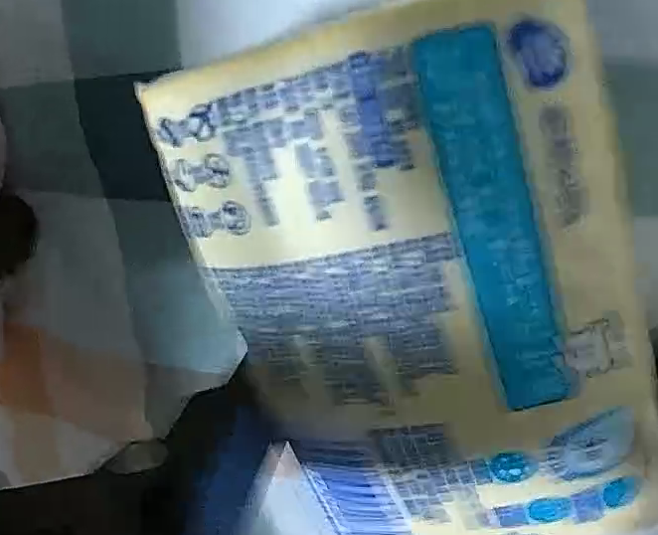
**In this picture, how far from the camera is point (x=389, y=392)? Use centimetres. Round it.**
10cm.

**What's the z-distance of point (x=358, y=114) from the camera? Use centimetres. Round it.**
8cm.

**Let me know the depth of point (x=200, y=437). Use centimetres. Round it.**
9cm.

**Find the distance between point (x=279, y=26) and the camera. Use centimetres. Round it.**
9cm.

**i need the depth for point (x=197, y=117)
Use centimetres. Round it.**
9cm.

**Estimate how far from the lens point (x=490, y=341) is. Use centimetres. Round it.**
9cm.

